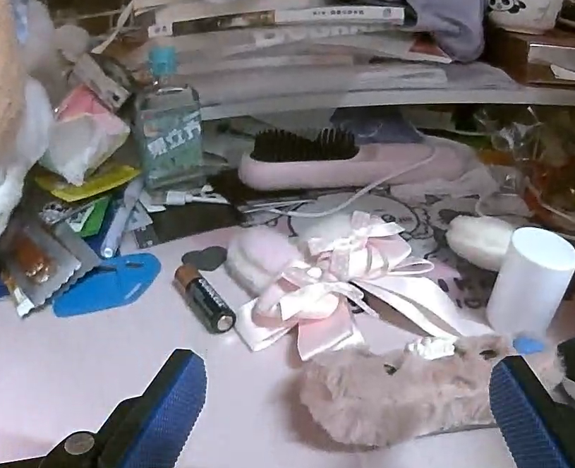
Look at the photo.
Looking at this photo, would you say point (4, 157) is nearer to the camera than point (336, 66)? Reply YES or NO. YES
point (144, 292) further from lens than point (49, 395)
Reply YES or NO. YES
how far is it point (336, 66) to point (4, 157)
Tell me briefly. Around 27.8 cm, point to point.
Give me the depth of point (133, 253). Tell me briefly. About 27.2 cm from the camera.
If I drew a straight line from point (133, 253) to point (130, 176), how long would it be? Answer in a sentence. The distance is about 8.6 cm.
